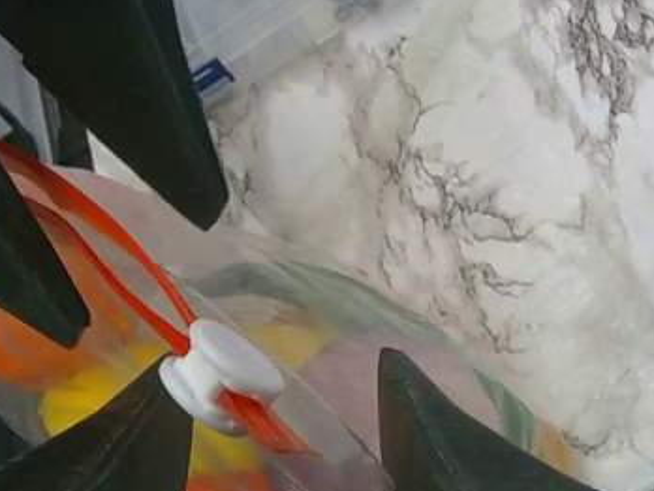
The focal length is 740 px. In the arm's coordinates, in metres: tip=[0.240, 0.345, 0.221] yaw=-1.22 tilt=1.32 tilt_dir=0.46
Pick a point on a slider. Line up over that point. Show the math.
Slider: pixel (217, 371)
Where the gripper would land: (488, 489)
Error right in the image ≈ 0.009 m (as if seen from straight overhead; perspective puts the point's pixel left of the landing spot)
Error up in the image ≈ -0.013 m (as if seen from straight overhead; perspective puts the point's pixel above the landing spot)
Image right, in the arm's axes = (cos(yaw), sin(yaw)) = (cos(-1.22), sin(-1.22)) = (0.344, -0.939)
Image up, in the arm's axes = (-sin(yaw), cos(yaw)) = (0.939, 0.344)
Move = error right · image right + error up · image up = 0.009 · (0.344, -0.939) + (-0.013) · (0.939, 0.344) = (-0.009, -0.013) m
New position = tip + move = (0.240, 0.345) + (-0.009, -0.013) = (0.231, 0.332) m
Length of the move = √((-0.009)² + (-0.013)²) = 0.016 m
Lined up before the move (within 0.02 m)? 0.016 < 0.02, so yes
